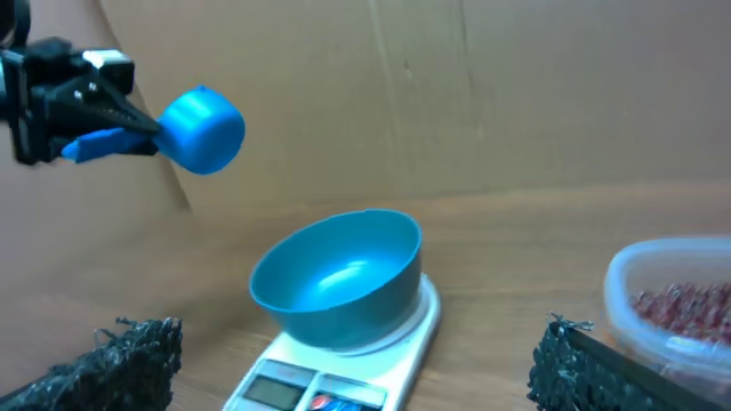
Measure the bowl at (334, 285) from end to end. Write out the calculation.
Real span ≈ 16.0 cm
Edges: (251, 279), (419, 279)
Span in pixels = 419 − 251 = 168 px
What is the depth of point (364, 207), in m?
0.71
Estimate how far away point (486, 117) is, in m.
0.58
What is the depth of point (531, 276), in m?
0.40
